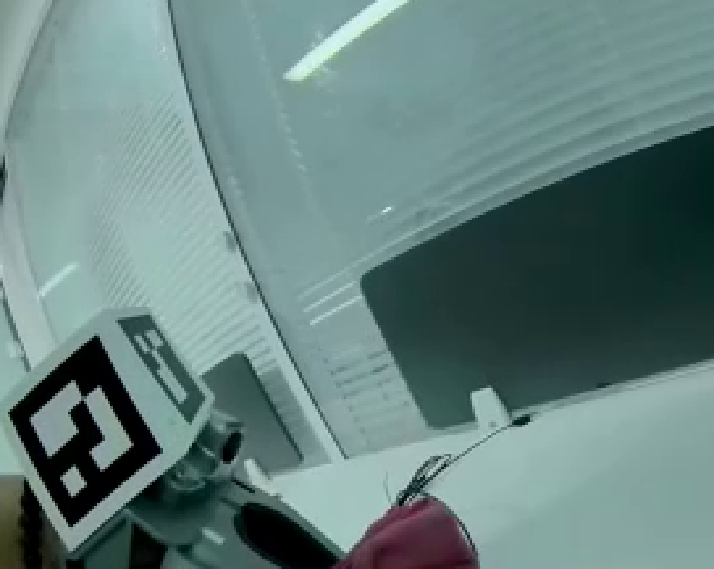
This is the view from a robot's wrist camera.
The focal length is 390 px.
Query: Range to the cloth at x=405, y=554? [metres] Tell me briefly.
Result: Measured from the camera, the cloth at x=405, y=554 is 0.168 m away.
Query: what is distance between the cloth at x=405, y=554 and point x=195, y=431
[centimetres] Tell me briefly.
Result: The straight-line distance between the cloth at x=405, y=554 and point x=195, y=431 is 11.3 cm.
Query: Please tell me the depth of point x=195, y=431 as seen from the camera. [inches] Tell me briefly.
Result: From where the picture was taken, point x=195, y=431 is about 6.8 in away.
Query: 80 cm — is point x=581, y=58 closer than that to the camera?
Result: yes
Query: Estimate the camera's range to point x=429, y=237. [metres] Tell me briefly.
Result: Seen from the camera, point x=429, y=237 lies at a depth of 0.533 m.
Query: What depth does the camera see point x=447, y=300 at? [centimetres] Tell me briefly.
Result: Point x=447, y=300 lies at roughly 48.0 cm from the camera.
